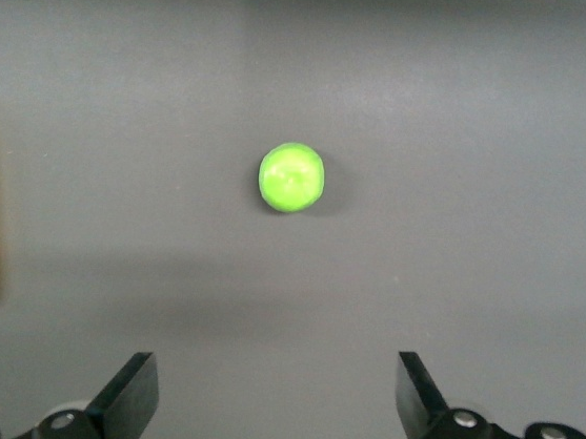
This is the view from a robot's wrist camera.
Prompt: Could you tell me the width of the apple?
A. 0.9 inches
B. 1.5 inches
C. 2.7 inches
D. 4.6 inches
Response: C

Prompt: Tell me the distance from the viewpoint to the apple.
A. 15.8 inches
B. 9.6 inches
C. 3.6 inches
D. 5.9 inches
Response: A

